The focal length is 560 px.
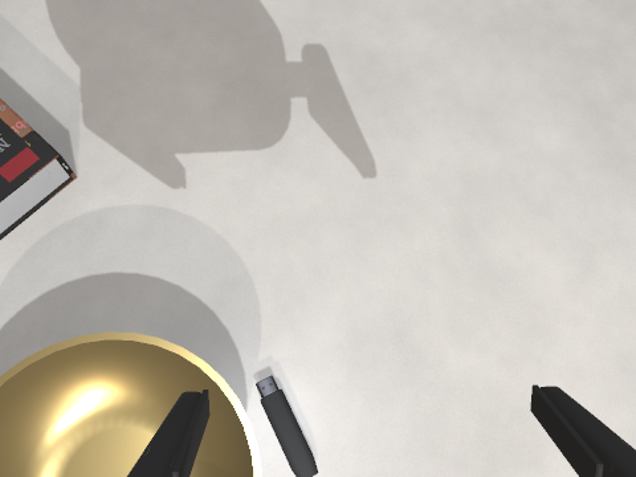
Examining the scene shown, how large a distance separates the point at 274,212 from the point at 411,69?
114 mm

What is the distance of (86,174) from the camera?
27.0 cm

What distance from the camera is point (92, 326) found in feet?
0.81

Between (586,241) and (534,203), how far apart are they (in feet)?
0.10

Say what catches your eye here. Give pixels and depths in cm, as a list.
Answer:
- plug [286,428]: 23.3 cm

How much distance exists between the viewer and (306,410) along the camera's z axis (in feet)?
0.80

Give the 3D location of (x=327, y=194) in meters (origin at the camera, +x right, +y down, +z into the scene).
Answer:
(0.005, -0.022, 0.278)

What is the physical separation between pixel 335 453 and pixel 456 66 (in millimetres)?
213

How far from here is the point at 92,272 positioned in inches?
10.03

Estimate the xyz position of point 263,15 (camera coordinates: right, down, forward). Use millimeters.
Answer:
(-31, -124, 310)

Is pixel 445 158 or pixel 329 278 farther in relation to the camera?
pixel 445 158

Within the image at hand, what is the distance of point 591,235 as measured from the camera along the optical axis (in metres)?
0.28

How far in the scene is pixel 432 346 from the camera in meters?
0.26

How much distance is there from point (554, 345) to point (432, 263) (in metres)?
0.07

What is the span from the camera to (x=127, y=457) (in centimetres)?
22.7

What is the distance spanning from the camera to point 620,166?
11.74 inches
